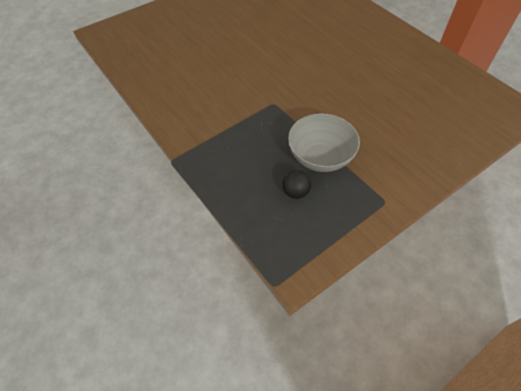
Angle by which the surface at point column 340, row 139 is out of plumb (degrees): 39
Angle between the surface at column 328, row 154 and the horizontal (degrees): 0
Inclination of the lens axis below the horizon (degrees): 56
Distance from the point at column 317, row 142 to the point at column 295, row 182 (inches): 6
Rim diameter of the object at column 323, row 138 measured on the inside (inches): 5
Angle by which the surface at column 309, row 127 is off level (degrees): 60
